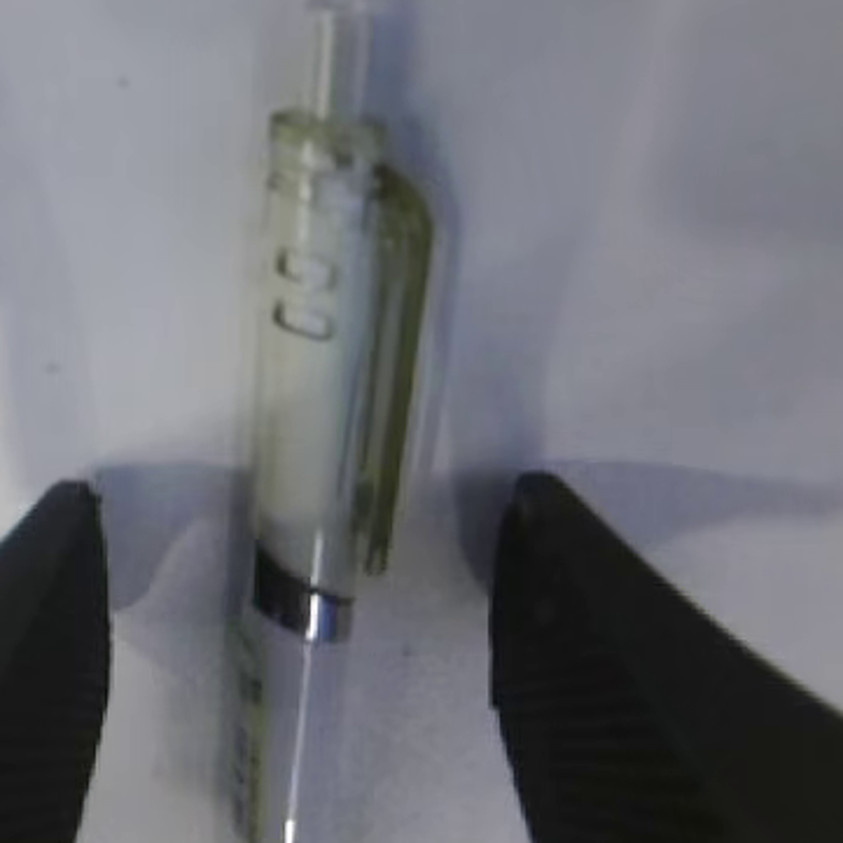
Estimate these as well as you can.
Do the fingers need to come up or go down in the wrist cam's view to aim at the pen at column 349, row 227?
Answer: Up.
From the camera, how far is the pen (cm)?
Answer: Roughly 10 centimeters.
